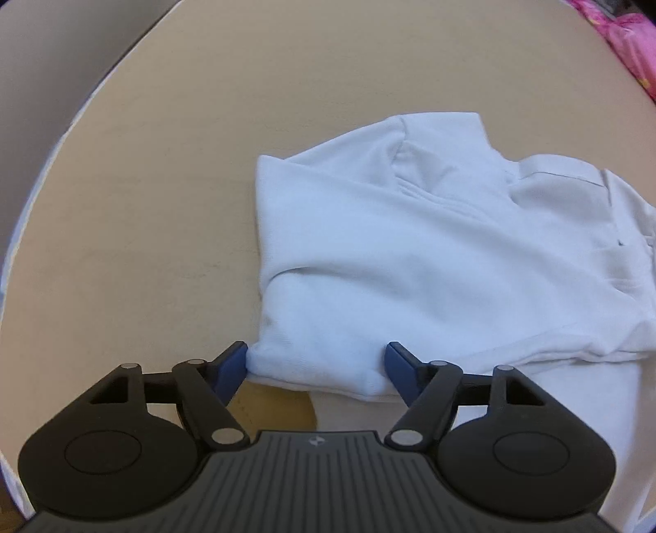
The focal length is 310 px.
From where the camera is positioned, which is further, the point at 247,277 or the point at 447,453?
the point at 247,277

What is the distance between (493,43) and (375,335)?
1.428ft

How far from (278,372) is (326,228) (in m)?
0.080

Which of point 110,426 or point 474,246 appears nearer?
point 110,426

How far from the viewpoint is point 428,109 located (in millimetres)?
231

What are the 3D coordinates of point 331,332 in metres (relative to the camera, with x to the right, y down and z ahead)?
(0.005, 0.028, 0.150)

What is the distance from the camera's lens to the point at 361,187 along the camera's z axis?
177 mm

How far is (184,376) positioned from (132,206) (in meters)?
0.176

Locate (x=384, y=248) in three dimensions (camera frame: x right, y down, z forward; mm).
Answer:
(34, -14, 163)

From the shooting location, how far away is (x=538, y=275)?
0.545 ft

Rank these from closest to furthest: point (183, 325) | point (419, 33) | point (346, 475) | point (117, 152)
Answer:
point (346, 475)
point (183, 325)
point (117, 152)
point (419, 33)

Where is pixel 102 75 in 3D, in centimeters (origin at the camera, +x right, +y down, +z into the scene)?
(-29.6, -26.9, 26.3)

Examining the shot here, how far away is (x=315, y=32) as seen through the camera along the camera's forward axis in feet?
0.881

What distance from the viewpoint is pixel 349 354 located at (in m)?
0.146

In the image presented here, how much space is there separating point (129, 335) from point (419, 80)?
1.078ft

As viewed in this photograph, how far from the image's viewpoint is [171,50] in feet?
0.875

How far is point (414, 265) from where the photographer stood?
0.529ft

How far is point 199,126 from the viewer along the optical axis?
0.223 m

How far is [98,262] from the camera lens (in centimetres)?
18.8

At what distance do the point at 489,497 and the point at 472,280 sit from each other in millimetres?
138

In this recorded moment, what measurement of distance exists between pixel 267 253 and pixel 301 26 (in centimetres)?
30.1

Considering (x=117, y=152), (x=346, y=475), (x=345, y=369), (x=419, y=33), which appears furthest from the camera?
(x=419, y=33)
